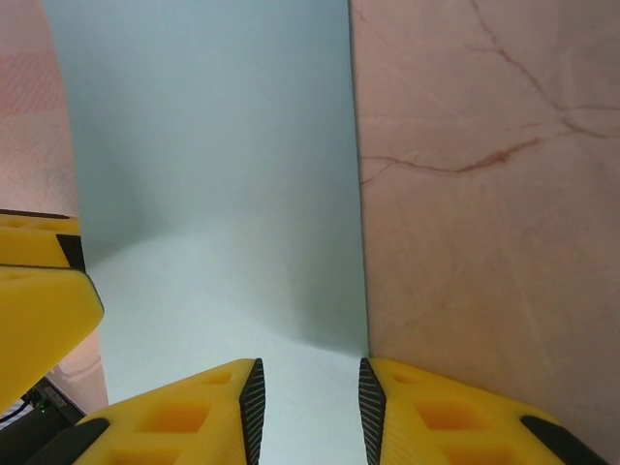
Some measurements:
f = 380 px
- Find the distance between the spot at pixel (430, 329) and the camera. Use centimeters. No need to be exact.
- Close to 8 cm.
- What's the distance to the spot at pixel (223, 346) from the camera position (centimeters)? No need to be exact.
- That's 13 cm.
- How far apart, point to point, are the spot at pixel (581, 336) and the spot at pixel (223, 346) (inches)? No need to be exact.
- Roughly 4 in in a straight line.
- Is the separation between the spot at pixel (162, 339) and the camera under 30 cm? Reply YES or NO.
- YES
